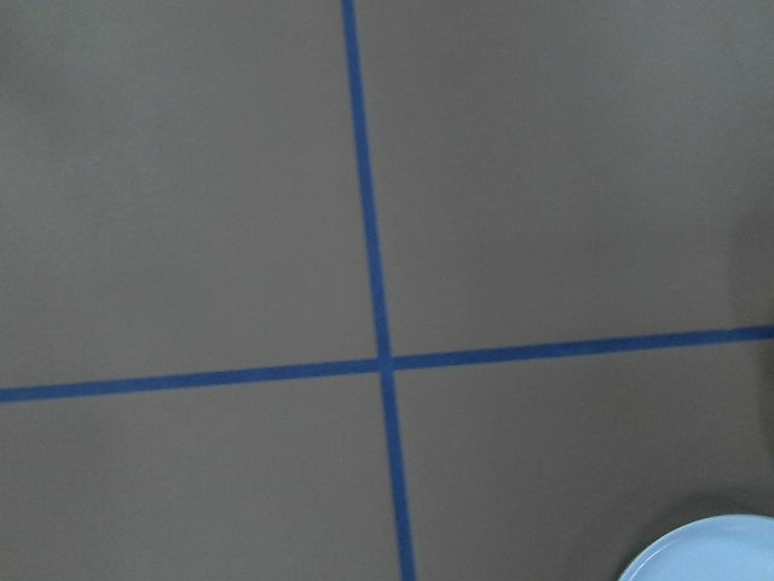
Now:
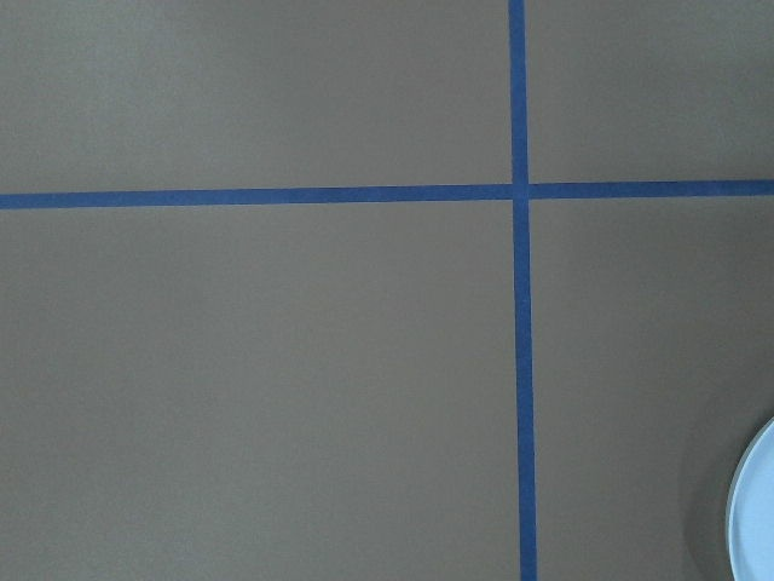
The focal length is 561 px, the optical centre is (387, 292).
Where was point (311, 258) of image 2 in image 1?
[227, 412]
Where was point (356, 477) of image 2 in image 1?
out of view
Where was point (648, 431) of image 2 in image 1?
[547, 558]
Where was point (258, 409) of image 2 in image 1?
[184, 560]
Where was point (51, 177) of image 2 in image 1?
out of view
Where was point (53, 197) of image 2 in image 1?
out of view
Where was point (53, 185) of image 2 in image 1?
out of view
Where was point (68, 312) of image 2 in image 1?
[6, 478]
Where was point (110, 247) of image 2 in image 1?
[43, 413]
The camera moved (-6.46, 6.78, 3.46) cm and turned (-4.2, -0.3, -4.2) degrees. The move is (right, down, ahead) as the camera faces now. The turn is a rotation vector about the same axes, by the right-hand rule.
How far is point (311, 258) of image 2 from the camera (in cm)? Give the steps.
In image 1: (227, 412)
Lens distortion: small
Without the rotation = (227, 412) rotated by (4.2, 0.3, 4.2) degrees = (225, 358)
Disparity in y = 358 - 258 = 100 px
Pixels from centre = 358 - 292 = 66 px
Depth = (focal length * move down - pixels from centre * move ahead) / disparity = (561 * 6.78 - 66 * 3.46) / 100 = (3803.58 - 228.36) / 100 = 3575.22 / 100 = 35.8 cm
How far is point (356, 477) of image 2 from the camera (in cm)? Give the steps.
In image 1: out of view, so can't triangulate
Depth by eye ~ 34.9 cm
